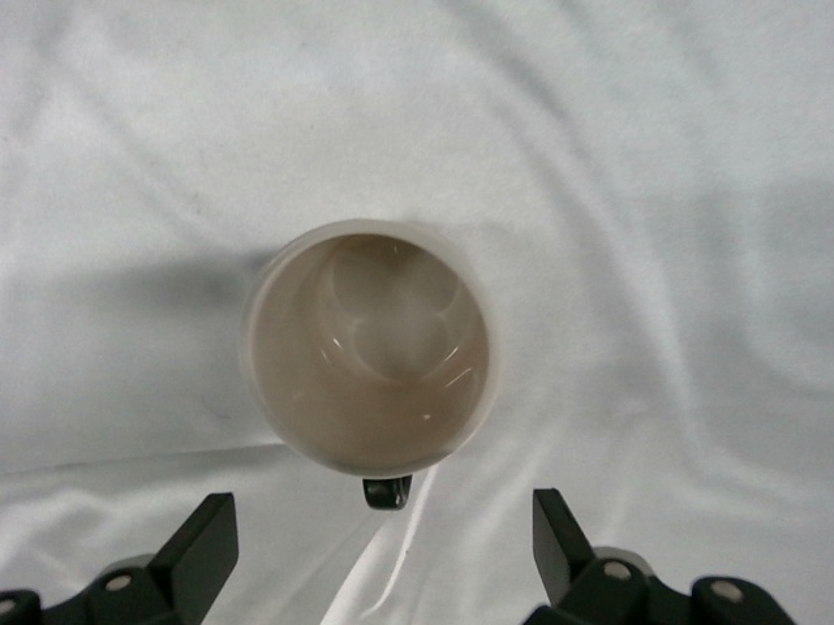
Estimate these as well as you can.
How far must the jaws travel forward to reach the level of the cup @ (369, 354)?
Approx. 9.0 cm
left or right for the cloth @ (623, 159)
Right
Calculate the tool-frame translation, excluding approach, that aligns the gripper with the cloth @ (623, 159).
Right 10.5 cm and up 12.3 cm
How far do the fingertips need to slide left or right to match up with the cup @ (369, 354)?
Left 1.3 cm
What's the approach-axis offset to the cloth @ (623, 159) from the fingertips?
Approx. 8.2 cm
